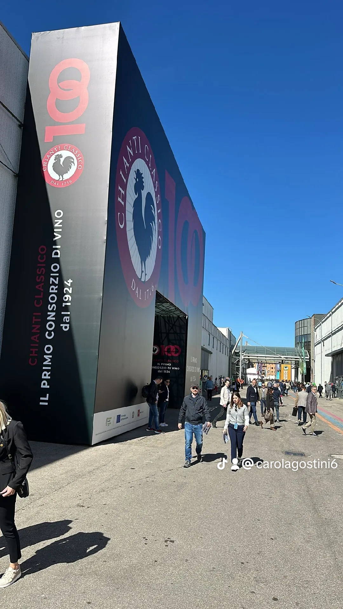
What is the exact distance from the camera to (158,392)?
51.4 feet

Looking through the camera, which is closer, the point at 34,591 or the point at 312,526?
the point at 34,591

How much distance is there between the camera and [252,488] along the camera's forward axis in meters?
7.56

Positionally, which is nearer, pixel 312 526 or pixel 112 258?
pixel 312 526

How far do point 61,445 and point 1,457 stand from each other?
7.46 meters

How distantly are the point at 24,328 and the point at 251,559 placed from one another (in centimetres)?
909

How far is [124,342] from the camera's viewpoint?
13617 millimetres

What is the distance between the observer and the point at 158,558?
459cm

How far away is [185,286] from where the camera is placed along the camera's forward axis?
2425 cm

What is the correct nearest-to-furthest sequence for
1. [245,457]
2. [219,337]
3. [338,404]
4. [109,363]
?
[245,457]
[109,363]
[338,404]
[219,337]

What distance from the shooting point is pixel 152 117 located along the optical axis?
1708cm

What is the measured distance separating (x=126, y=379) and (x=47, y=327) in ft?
10.9

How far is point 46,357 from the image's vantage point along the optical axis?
1168 centimetres

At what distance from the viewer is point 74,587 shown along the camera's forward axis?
3902 millimetres

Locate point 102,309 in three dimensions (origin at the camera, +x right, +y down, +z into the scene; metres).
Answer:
(-1.87, 0.13, 11.72)

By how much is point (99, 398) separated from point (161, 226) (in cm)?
950

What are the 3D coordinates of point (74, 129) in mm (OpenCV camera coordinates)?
(-2858, -5151, 12734)

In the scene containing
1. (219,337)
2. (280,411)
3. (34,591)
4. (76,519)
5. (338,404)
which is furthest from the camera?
(219,337)

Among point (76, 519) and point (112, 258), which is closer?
point (76, 519)

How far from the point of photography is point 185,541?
201 inches

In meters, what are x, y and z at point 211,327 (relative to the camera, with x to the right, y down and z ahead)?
(5.22, 3.01, 55.72)

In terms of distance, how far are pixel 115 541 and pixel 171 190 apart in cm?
1802

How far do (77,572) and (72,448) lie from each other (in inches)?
269
